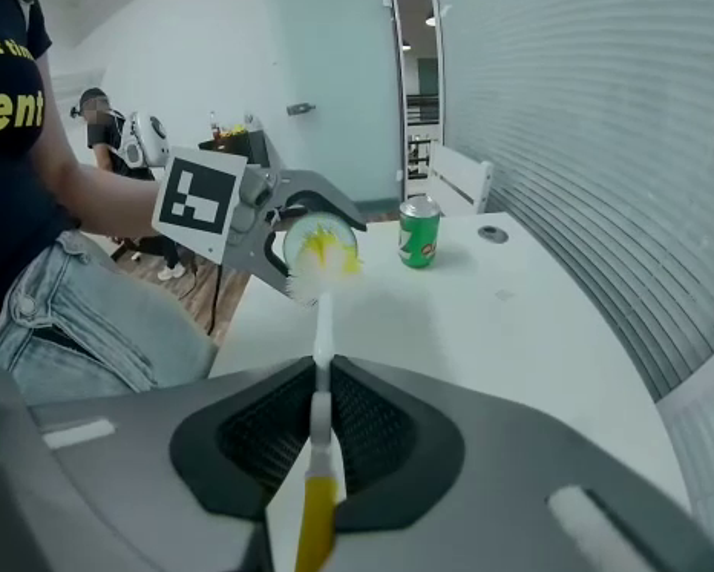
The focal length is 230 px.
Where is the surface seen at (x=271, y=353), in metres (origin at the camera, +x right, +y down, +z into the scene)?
(-0.117, 0.098, 0.313)

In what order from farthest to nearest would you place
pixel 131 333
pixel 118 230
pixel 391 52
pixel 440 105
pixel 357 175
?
pixel 357 175 > pixel 391 52 > pixel 440 105 > pixel 118 230 > pixel 131 333

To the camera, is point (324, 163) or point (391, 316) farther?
point (324, 163)

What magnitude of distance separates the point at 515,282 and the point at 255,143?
190.2 cm

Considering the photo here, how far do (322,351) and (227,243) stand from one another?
14.5 centimetres

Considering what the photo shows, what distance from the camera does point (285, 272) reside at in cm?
23.4

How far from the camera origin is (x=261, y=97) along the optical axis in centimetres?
138.0

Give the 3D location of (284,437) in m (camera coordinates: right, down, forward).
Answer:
(-0.027, 0.061, 0.084)

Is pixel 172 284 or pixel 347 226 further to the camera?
pixel 172 284

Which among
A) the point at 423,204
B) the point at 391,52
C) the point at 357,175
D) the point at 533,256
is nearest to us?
the point at 423,204

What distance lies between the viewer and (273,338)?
13.00 inches

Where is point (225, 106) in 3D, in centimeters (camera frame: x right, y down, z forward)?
(-108.5, -148.7, 138.1)

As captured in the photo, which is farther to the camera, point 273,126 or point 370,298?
point 273,126

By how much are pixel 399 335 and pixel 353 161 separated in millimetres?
1915

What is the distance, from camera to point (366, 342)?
31.8 centimetres

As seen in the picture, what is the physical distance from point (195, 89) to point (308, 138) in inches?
44.53

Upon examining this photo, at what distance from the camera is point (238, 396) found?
0.221 ft

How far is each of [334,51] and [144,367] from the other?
2101 millimetres

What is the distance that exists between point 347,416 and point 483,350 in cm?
26.8

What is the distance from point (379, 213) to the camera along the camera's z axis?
87.50 inches

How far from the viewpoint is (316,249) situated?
0.603 feet

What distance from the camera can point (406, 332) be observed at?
0.326 metres

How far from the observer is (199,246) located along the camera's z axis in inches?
6.25
